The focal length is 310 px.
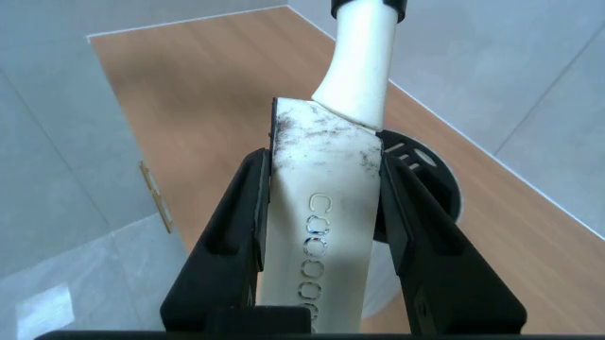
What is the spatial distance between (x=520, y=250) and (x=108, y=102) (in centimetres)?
102.7

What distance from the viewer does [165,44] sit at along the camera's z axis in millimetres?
790

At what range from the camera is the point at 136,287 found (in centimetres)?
115.8

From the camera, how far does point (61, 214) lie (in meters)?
1.070

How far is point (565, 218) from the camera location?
0.510 metres

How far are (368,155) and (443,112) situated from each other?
0.582 m

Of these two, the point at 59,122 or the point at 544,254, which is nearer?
the point at 544,254

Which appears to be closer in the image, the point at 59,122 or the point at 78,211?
the point at 59,122

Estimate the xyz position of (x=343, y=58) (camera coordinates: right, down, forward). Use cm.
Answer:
(1.7, -4.5, 12.2)

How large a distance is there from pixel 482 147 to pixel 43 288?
150.9cm

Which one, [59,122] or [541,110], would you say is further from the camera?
[59,122]

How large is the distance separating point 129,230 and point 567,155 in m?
1.427

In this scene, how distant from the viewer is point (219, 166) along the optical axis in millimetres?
543

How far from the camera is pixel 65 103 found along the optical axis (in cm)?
82.5

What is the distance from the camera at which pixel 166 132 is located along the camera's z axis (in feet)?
1.934

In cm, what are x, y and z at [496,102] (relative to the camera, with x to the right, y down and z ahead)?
(34.1, -12.1, 53.5)

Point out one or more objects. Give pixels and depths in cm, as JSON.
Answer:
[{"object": "knife", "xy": [325, 217], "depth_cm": 12.0}]

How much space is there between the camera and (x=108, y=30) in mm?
762
